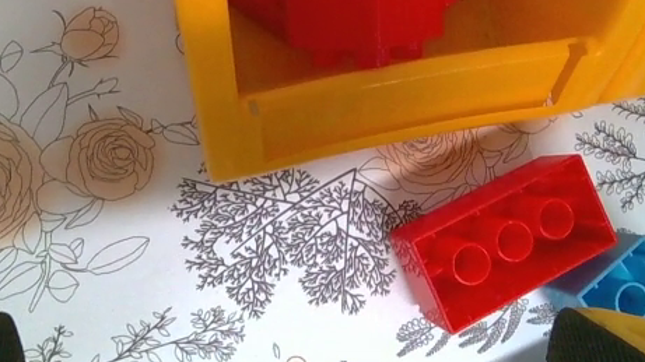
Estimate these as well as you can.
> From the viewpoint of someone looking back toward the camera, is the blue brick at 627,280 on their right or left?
Left
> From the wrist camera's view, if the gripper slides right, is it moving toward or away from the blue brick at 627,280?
Toward
